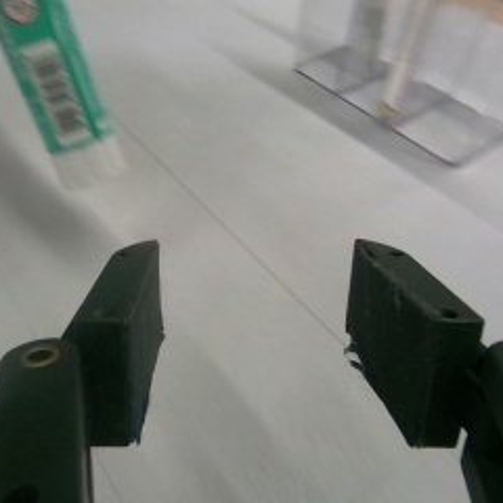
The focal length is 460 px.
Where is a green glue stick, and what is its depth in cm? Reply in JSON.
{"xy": [32, 26], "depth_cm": 14.5}
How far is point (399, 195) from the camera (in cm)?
22.2
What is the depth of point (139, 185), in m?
0.224
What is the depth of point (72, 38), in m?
0.153
